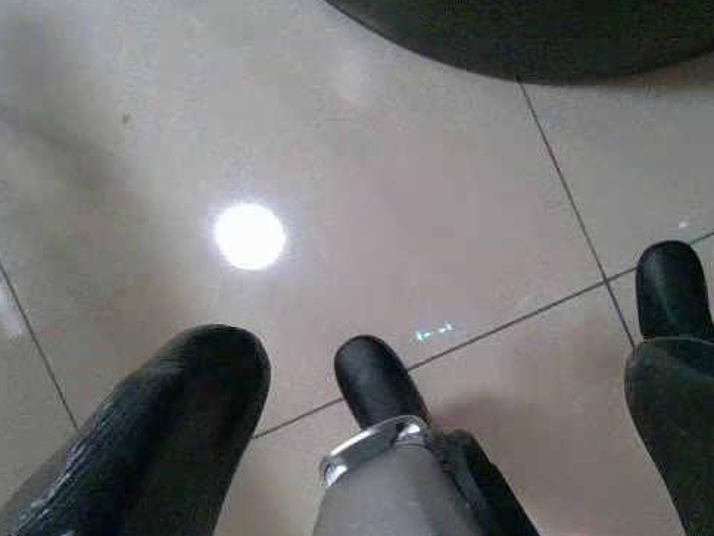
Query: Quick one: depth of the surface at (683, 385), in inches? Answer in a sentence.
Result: The estimated depth of the surface at (683, 385) from the camera is 3.2 in.
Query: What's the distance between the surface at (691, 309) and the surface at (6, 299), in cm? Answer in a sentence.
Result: The direct distance between the surface at (691, 309) and the surface at (6, 299) works out to 68.7 cm.
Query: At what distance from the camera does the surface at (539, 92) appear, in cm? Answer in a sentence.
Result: In camera coordinates, the surface at (539, 92) has a depth of 61.3 cm.
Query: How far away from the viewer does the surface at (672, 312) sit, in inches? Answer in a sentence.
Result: The depth of the surface at (672, 312) is 21.8 in.
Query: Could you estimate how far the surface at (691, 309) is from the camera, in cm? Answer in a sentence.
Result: The camera is separated from the surface at (691, 309) by 55.0 cm.
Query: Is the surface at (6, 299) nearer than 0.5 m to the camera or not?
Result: Nope.
